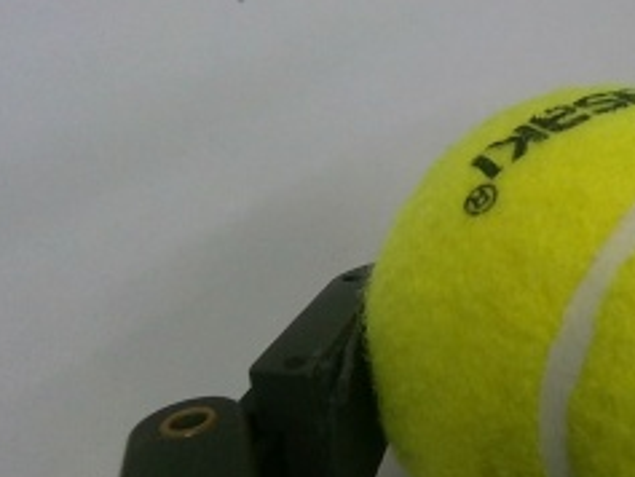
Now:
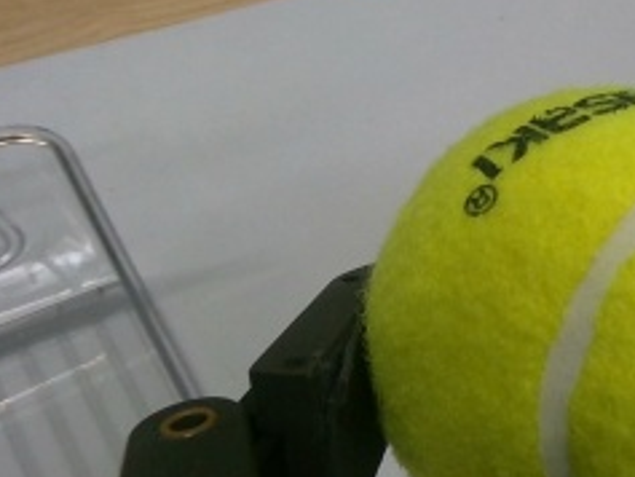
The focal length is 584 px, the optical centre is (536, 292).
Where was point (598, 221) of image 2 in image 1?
moved
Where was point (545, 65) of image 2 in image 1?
[330, 76]
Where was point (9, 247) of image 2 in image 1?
out of view
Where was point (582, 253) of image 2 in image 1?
moved
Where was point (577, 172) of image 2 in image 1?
moved
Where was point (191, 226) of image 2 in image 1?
out of view
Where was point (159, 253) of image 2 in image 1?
out of view
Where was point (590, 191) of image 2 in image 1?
moved
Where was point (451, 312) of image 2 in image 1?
moved
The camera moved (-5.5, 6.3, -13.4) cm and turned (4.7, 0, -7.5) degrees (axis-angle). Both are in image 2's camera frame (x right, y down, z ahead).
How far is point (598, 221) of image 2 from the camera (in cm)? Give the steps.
Match in image 1: it moved, so can't triangulate
Depth by eye ≈ 6.0 cm
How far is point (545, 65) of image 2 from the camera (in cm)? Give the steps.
Match in image 1: (330, 76)
Lens distortion: small
With the camera's turn undone = (330, 76) rotated by (-4.7, 0, 7.5) degrees = (362, 105)
Disparity in x = 362 − 545 = -183 px
Pixels from centre = 362 − 536 = -174 px
Depth = (focal length × move right − pixels from centre × move ahead) / disparity = (584 × (-5.5) − (-174) × (-13.4)) / (-183) = (-3212 − 2331.6) / (-183) = -5543.6 / (-183) = 30.3 cm
